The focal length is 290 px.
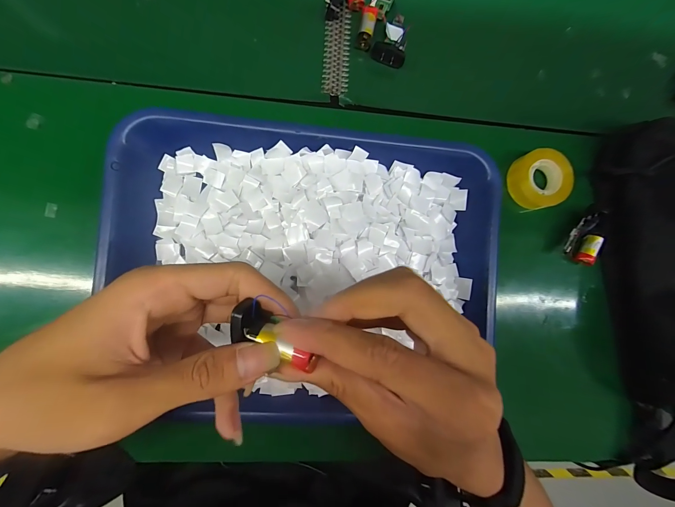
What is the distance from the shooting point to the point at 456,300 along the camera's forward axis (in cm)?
27.3

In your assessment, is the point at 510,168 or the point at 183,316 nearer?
the point at 183,316

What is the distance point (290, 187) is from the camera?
254 millimetres

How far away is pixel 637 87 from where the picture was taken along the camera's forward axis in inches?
12.40

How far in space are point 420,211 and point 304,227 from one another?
112 mm

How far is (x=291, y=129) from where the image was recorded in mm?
244

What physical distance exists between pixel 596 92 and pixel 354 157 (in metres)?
0.279

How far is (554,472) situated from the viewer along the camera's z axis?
1151mm

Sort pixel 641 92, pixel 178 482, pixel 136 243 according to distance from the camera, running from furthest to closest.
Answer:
pixel 641 92
pixel 178 482
pixel 136 243

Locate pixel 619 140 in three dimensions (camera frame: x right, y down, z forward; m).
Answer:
(0.280, -0.113, 0.284)

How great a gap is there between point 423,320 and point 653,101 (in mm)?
424

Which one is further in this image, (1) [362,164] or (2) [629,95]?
(2) [629,95]

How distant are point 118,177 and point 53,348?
166 mm

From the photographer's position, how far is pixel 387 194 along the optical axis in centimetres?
26.4

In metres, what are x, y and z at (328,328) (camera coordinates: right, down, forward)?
(-0.004, 0.032, 0.122)

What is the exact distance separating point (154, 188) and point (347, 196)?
17.2cm

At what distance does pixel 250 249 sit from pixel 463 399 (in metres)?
0.203

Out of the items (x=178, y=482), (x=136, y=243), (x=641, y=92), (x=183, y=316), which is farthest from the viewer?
(x=641, y=92)

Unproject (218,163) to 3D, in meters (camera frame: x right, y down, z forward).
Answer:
(-0.108, -0.081, 0.260)

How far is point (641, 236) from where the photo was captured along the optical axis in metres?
0.284

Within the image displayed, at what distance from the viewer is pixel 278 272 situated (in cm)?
25.1

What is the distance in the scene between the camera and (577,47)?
30.7 cm

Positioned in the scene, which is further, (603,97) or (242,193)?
(603,97)
